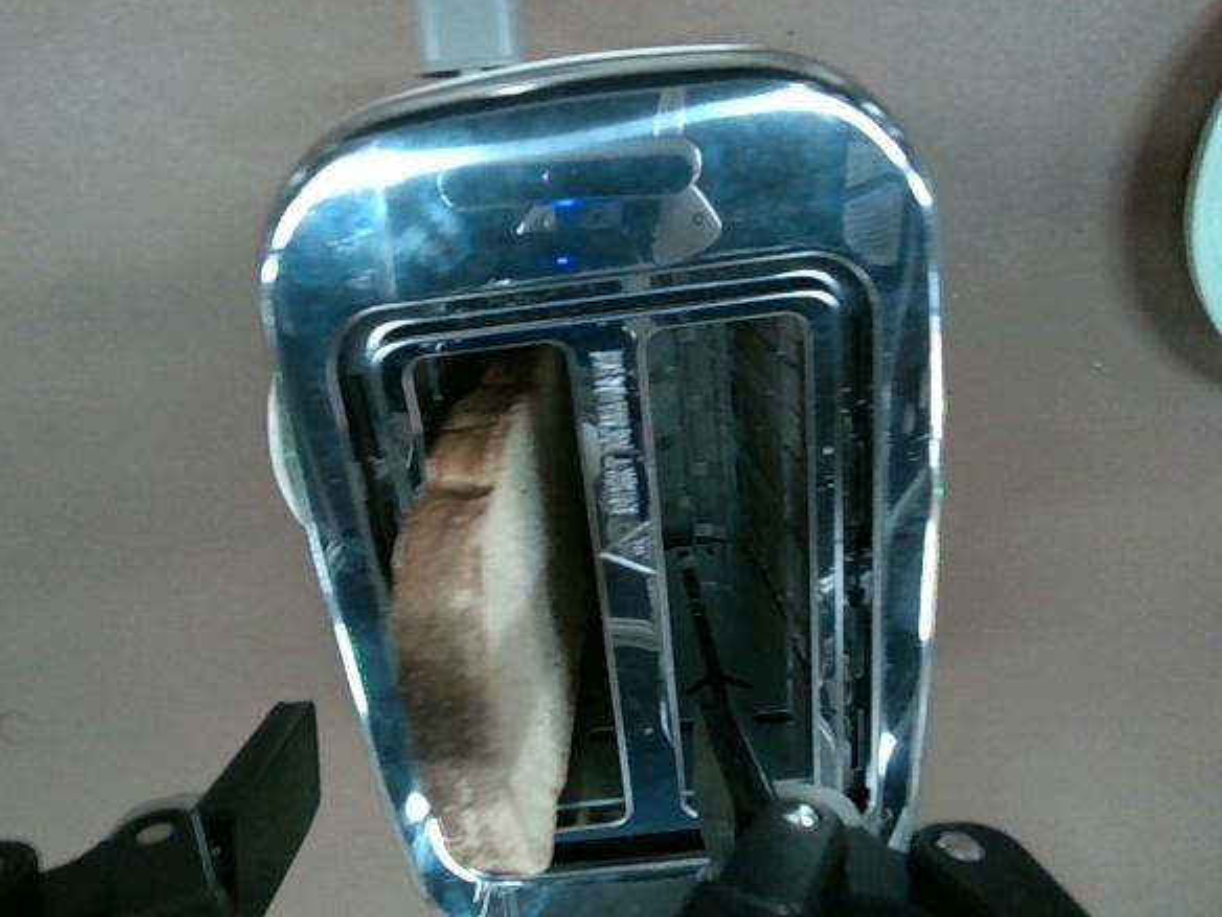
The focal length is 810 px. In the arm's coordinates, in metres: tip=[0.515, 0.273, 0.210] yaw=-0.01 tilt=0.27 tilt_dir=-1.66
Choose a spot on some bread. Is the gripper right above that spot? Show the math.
Bread: at (494, 570)
Where the gripper would land: (508, 730)
Error right in the image ~ -0.001 m
Error up in the image ~ 0.031 m
Image right, in the arm's axes = (cos(yaw), sin(yaw)) = (cos(-0.01), sin(-0.01)) = (1.000, -0.010)
Image up, in the arm's axes = (-sin(yaw), cos(yaw)) = (0.010, 1.000)
Move = error right * image right + error up * image up = -0.001 * (1.000, -0.010) + 0.031 * (0.010, 1.000) = (-0.001, 0.031) m
Goal = tip + move = (0.515, 0.273) + (-0.001, 0.031) = (0.514, 0.304) m
Length of the move = sqrt((-0.001)**2 + 0.031**2) = 0.031 m
Lined up (within 0.02 m)? 0.031 >= 0.02, so no
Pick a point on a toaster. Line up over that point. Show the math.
Toaster: at (704, 220)
Where the gripper would land: (508, 730)
Error right in the image ~ 0.042 m
Error up in the image ~ 0.095 m
Image right, in the arm's axes = (cos(yaw), sin(yaw)) = (cos(-0.01), sin(-0.01)) = (1.000, -0.010)
Image up, in the arm's axes = (-sin(yaw), cos(yaw)) = (0.010, 1.000)
Move = error right * image right + error up * image up = 0.042 * (1.000, -0.010) + 0.095 * (0.010, 1.000) = (0.043, 0.095) m
Goal = tip + move = (0.515, 0.273) + (0.043, 0.095) = (0.558, 0.368) m
Length of the move = sqrt(0.043**2 + 0.095**2) = 0.104 m
Already lined up (within 0.02 m)? 0.104 >= 0.02, so no
